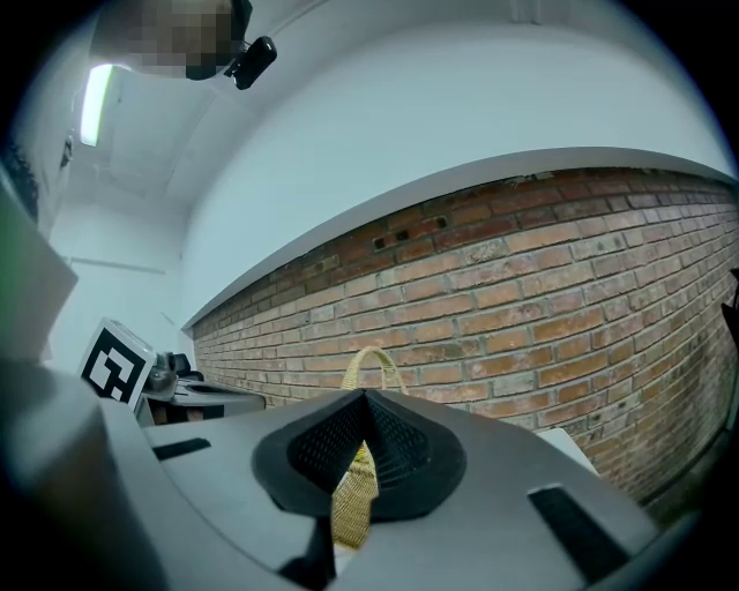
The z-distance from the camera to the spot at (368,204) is 42 centimeters.
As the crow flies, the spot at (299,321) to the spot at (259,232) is 39 centimeters.
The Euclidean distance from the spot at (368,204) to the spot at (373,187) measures 5 centimeters.
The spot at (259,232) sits 60 centimeters from the camera.
